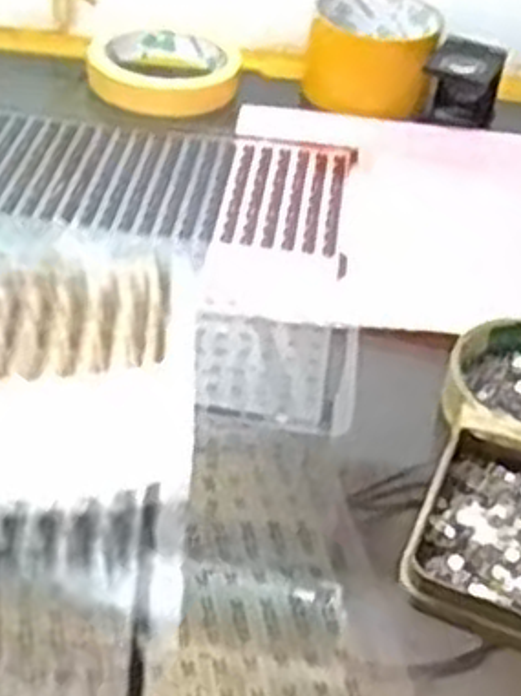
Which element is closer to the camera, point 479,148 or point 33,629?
point 33,629

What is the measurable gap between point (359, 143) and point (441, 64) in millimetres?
68

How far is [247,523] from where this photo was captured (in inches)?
17.15

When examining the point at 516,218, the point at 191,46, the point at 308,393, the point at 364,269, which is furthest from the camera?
the point at 191,46

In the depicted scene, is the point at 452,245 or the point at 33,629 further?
the point at 452,245

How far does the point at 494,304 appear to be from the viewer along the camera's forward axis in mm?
559

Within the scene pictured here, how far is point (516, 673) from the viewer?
23.39 inches

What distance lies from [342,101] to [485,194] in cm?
11.3

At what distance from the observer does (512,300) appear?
1.854 ft

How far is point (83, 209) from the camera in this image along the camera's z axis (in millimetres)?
587

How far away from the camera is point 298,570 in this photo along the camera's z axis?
16.60 inches

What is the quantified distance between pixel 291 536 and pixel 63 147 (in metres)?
0.29

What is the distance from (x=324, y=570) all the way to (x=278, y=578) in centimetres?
1.7

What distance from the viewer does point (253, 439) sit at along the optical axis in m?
0.47

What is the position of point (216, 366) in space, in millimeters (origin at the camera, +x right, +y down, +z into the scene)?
(-19, 8, 501)

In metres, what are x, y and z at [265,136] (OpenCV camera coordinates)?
(0.003, -0.121, 0.661)

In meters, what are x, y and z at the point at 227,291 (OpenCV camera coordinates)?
(-0.015, -0.027, 0.543)

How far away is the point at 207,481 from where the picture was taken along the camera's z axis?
0.45 meters

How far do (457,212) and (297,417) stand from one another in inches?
7.64

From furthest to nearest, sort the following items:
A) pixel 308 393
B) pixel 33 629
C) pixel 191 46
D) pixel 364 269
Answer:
pixel 191 46 → pixel 364 269 → pixel 308 393 → pixel 33 629

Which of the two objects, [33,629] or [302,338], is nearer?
[33,629]

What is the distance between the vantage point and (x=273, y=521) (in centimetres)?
43.8

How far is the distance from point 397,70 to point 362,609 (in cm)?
37.5
